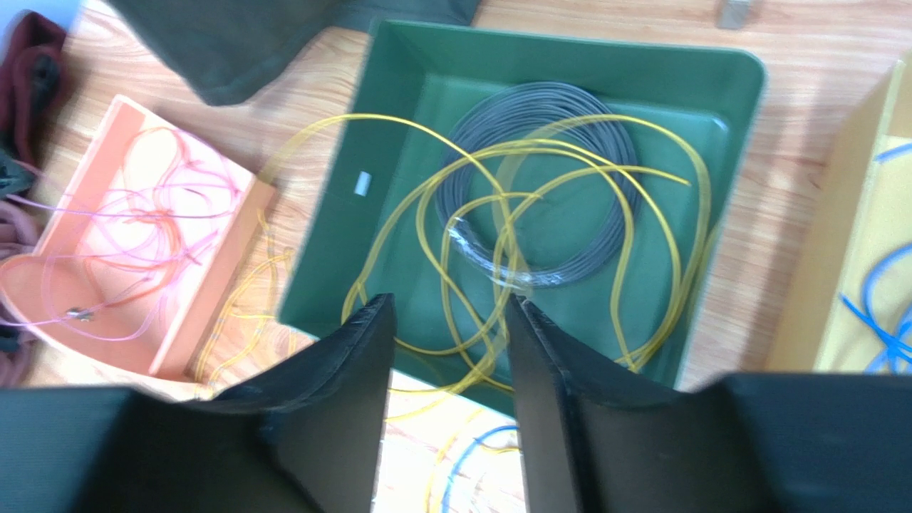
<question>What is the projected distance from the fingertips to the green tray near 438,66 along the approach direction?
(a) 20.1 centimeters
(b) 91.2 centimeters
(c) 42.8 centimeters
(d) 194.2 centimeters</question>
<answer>(a)</answer>
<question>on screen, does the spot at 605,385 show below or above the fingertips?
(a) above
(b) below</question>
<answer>(b)</answer>
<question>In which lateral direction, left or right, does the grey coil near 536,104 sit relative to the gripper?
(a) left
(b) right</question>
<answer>(b)</answer>
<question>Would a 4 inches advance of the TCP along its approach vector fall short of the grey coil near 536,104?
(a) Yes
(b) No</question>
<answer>(a)</answer>
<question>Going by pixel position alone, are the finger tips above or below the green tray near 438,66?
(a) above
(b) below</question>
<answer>(b)</answer>
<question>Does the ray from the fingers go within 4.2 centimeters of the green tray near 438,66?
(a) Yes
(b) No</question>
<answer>(a)</answer>
